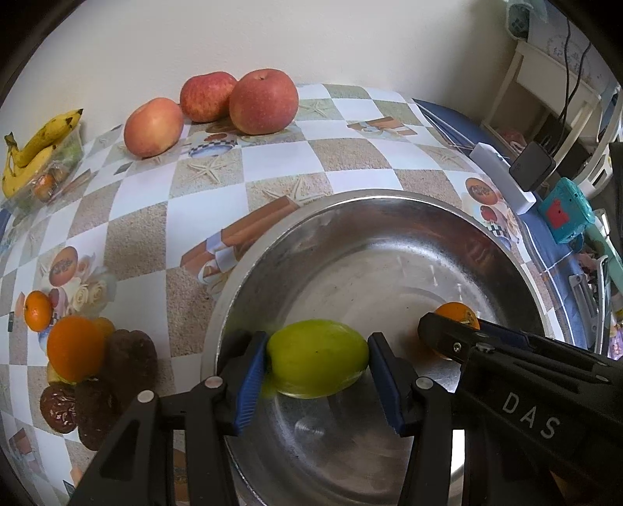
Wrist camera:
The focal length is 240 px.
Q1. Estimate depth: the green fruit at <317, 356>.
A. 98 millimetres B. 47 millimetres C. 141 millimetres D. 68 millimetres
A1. A.

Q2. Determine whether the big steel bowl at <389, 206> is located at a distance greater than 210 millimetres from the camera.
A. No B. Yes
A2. A.

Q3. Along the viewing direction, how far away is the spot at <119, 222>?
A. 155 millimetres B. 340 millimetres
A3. A.

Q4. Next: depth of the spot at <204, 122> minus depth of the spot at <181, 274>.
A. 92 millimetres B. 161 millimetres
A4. A.

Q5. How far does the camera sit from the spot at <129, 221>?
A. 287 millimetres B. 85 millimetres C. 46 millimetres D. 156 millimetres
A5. D.

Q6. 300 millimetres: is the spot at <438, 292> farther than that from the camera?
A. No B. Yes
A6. A.

